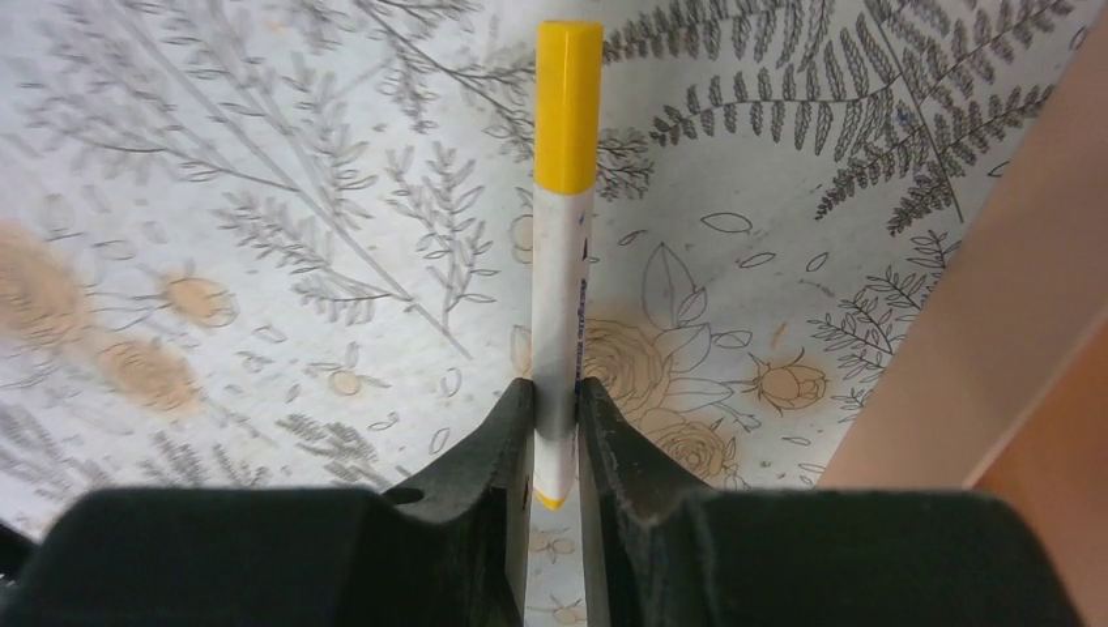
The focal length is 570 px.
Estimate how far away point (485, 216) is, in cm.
14.3
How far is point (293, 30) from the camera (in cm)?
12.4
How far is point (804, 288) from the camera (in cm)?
14.8
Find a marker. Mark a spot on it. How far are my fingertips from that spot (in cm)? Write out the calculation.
Where the fingertips would meet: at (556, 389), depth ≈ 14.9 cm
Marker: at (571, 39), depth ≈ 9.7 cm
Forward = object depth − fingertip depth = 9.7 − 14.9 = -5.2 cm
Right of the fingertips ≈ 0.3 cm
Down from the fingertips ≈ -6.7 cm
Total distance = √(forward² + right² + down²) = √((-5.2)² + 0.3² + (-6.7)²) = 8.5 cm
